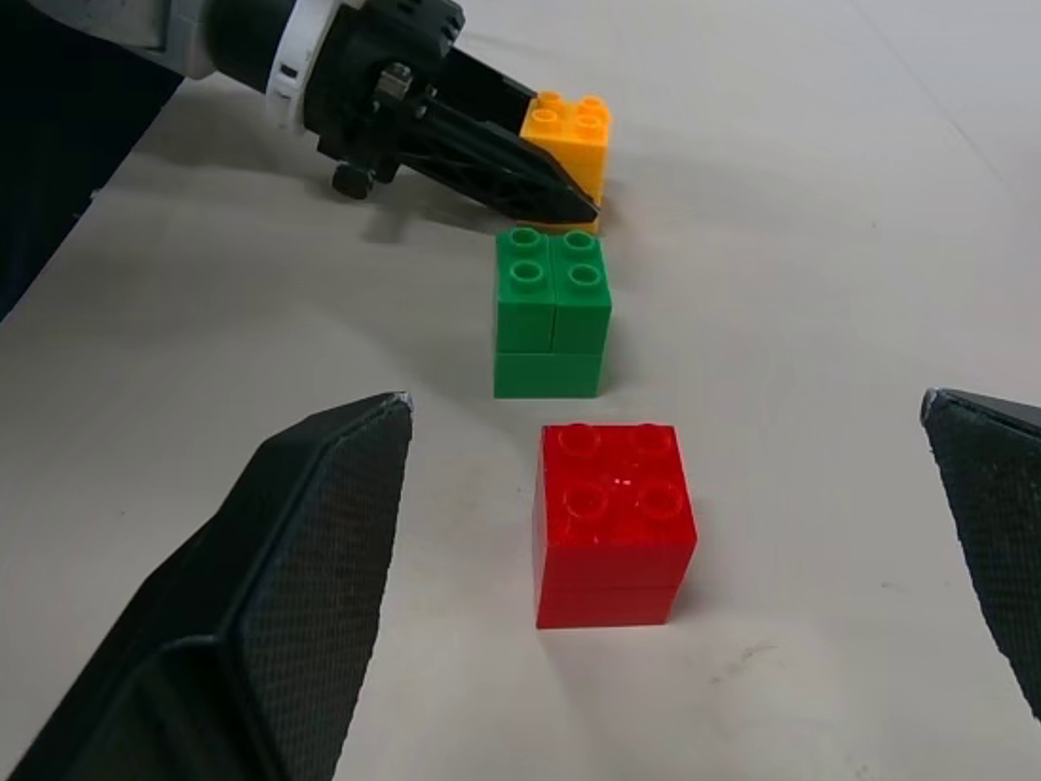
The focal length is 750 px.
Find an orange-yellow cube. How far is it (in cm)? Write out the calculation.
Location: (568, 135)
Opposite edges: (531, 144), (606, 152)
Size in pixels = sqrt((606 - 531)^2 + (152 - 144)^2) = 75 px
True size: about 2.7 cm
Depth = focal length * true size / size in pixels = 750 * 2.7 / 75 = 27.0 cm
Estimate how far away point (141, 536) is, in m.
0.175
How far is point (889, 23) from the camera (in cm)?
49.9
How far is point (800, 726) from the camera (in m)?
0.163
